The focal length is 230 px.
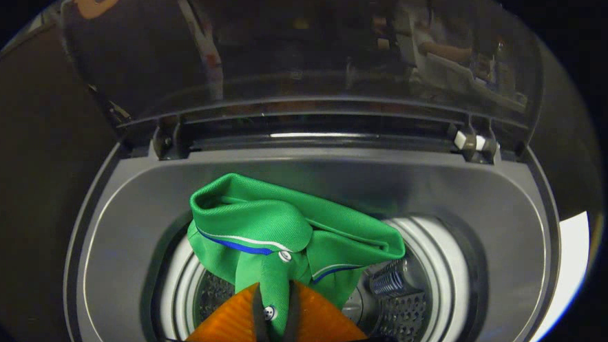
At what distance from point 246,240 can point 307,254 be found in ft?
0.145

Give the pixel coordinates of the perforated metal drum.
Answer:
(407, 313)

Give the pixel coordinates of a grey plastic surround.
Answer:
(490, 215)

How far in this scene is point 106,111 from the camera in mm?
176

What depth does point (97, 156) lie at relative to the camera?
0.605 ft

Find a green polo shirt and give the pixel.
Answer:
(270, 237)

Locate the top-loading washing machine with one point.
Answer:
[133, 230]

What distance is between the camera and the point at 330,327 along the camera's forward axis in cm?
8.1

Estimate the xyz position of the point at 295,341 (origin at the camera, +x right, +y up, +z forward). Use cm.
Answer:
(-0.1, -8.0, 6.8)

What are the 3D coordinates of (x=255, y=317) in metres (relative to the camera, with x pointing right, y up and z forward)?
(-0.022, -0.081, 0.086)

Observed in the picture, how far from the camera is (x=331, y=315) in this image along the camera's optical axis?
0.092 m

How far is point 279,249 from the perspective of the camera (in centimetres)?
13.6

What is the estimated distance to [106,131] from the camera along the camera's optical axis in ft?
0.637

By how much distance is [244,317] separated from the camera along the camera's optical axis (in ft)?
0.283

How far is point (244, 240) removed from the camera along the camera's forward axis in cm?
13.7

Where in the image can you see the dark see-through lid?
(298, 30)
